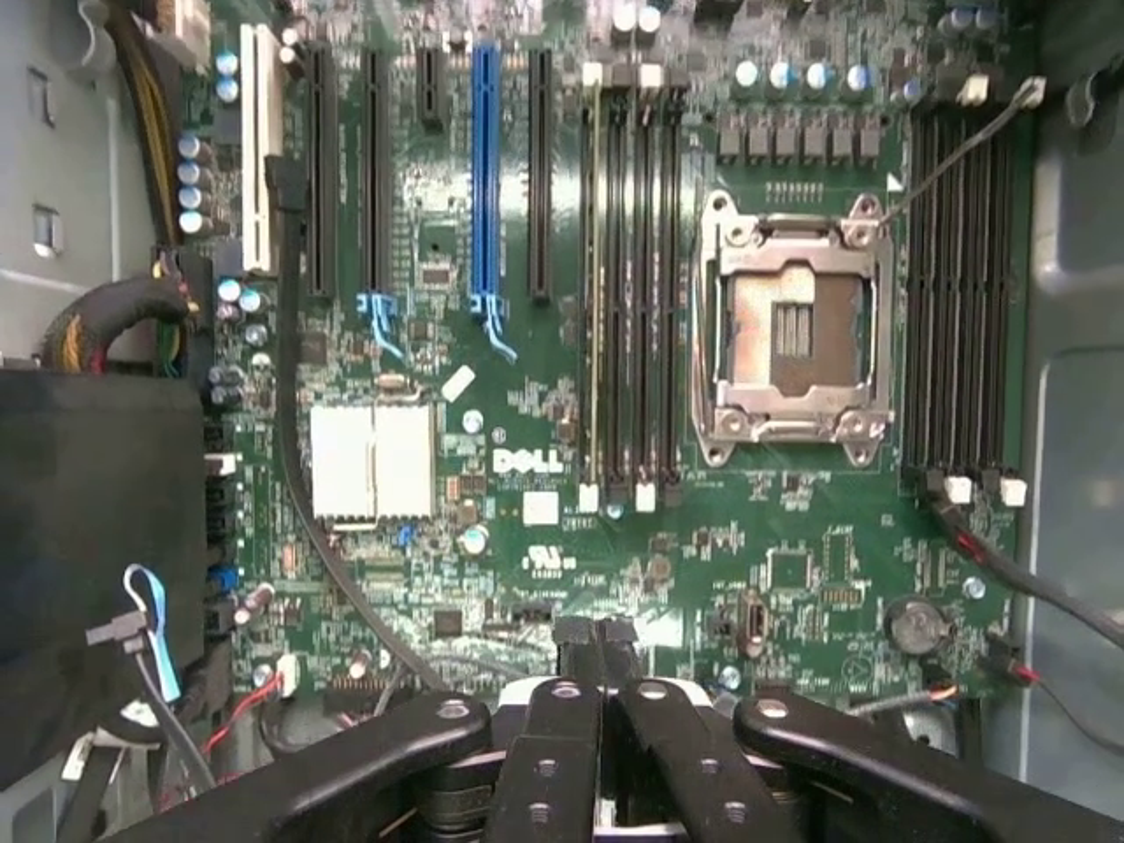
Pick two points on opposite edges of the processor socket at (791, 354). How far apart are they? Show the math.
Real size ≈ 8.4 cm
Endpoints: (790, 440), (793, 214)
Size in the image = sqrt((793 - 790)^2 + (440 - 214)^2) = 226 px
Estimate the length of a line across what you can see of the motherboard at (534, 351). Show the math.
Real size ≈ 30.9 cm
Endpoints: (216, 351), (1023, 351)
Size in the image = 1023 - 216 = 807 px
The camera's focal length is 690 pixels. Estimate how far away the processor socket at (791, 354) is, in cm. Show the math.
Depth = focal length * real size / size in the image = 690 * 8.4 / 226 = 25.6 cm
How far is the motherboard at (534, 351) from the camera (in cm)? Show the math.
Depth = focal length * real size / size in the image = 690 * 30.9 / 807 = 26.4 cm
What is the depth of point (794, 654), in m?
0.270
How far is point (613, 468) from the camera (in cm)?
26.1
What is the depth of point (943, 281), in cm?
25.7
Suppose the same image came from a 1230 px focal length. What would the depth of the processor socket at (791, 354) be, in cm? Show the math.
Depth = focal length * real size / size in the image = 1230 * 8.4 / 226 = 45.7 cm
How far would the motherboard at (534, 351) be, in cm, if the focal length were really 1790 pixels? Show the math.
Depth = focal length * real size / size in the image = 1790 * 30.9 / 807 = 68.5 cm
